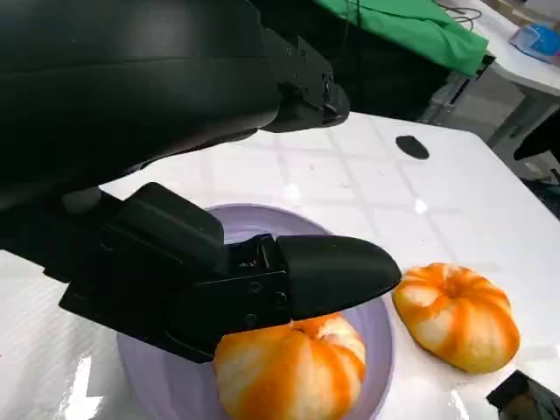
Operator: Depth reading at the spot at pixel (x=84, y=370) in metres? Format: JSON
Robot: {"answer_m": 0.209}
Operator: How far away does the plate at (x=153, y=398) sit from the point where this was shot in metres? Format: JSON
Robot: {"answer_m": 0.190}
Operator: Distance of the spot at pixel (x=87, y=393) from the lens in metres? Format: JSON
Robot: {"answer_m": 0.202}
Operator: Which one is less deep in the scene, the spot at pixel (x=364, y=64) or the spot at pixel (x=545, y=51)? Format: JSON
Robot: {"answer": "spot at pixel (x=364, y=64)"}
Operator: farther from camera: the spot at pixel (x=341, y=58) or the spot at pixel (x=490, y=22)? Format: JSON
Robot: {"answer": "spot at pixel (x=490, y=22)"}
